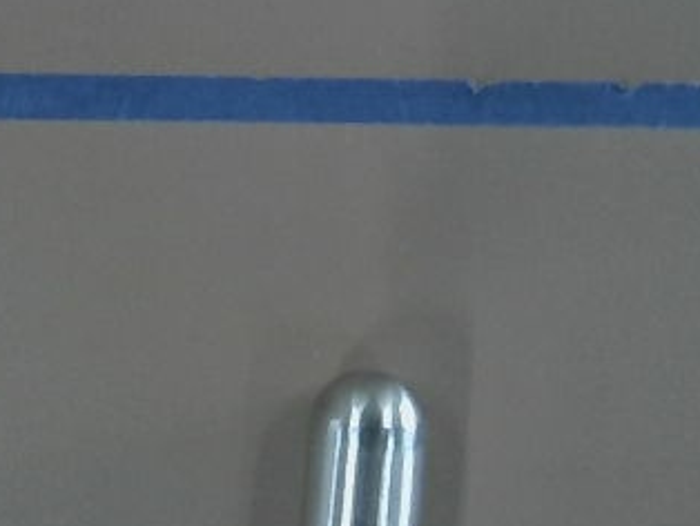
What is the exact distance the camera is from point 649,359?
0.241 metres

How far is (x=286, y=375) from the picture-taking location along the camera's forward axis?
23.2cm

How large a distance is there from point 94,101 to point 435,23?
74mm

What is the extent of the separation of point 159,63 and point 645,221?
0.111 metres

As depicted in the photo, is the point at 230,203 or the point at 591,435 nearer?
the point at 230,203

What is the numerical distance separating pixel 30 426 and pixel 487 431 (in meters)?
0.102

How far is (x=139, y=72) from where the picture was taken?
0.705ft

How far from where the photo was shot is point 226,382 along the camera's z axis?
23.0 cm

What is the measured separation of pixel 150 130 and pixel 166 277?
0.032 metres

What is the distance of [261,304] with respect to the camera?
0.228 meters

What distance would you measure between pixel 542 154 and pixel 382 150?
35 mm

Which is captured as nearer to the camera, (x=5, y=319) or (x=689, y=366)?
(x=5, y=319)

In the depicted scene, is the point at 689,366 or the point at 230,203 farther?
the point at 689,366

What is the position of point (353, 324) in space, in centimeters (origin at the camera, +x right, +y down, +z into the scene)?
(0.1, 1.3, 23.1)

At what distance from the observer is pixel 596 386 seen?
0.791 feet

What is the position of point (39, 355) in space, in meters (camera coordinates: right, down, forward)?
(-0.068, 0.021, 0.224)

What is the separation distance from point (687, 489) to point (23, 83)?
17.3cm

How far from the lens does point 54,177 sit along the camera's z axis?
217mm

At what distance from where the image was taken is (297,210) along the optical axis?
225 mm

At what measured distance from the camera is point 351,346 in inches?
9.14

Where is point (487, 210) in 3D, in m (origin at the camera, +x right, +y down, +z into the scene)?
(0.029, -0.012, 0.230)
